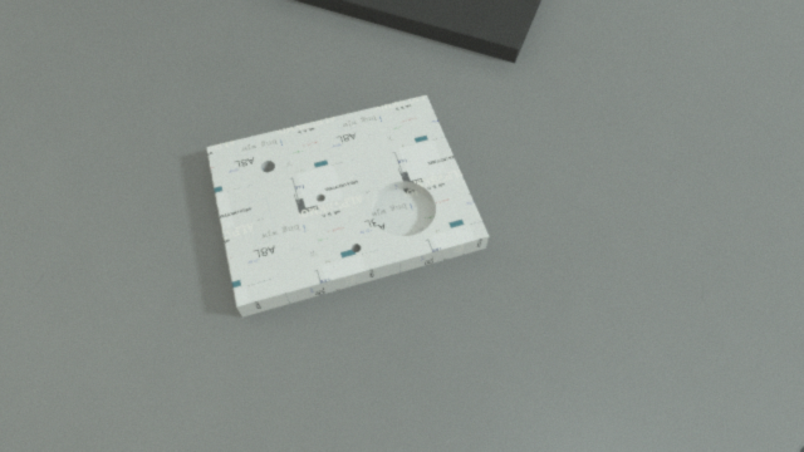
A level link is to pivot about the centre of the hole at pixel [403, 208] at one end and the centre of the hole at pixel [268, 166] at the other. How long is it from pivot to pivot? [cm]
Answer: 7.9
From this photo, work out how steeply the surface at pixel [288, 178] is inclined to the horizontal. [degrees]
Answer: 0
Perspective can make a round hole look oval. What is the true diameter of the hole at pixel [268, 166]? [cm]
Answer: 0.8
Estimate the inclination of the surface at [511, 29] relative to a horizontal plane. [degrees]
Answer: 0
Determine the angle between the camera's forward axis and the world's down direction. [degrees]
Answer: 30
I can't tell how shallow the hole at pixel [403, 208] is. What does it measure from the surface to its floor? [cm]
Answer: 0.7
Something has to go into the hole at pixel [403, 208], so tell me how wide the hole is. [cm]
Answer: 3.4
